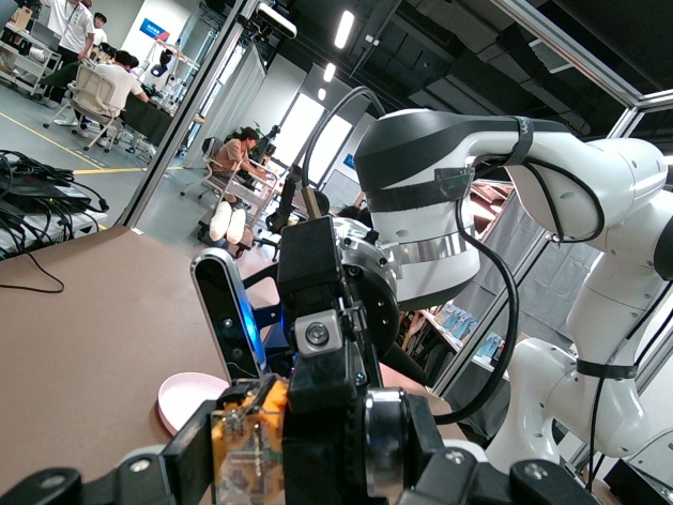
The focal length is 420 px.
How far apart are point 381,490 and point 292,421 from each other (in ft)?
0.113

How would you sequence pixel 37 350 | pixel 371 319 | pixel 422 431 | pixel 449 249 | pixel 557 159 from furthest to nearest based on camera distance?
pixel 37 350, pixel 557 159, pixel 449 249, pixel 371 319, pixel 422 431

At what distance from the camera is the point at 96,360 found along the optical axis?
0.671 meters

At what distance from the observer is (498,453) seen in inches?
32.28

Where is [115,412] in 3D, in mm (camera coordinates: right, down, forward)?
(-319, 230, 591)

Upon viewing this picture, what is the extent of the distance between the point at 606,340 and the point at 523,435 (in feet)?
0.875

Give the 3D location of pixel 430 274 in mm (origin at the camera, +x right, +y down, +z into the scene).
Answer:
(95, 22, 417)

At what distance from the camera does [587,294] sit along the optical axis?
0.674m

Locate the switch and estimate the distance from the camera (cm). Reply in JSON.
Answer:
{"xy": [250, 452], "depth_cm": 13.1}

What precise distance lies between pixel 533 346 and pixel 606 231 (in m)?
0.343

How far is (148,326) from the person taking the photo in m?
0.844

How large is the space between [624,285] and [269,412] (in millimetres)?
667

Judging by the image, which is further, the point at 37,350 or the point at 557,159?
the point at 37,350

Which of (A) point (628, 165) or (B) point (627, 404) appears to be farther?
(B) point (627, 404)

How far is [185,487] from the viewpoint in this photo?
11.9 cm

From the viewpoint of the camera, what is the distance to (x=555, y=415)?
0.752m

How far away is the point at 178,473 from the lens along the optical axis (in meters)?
0.116

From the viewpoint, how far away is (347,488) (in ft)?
0.419
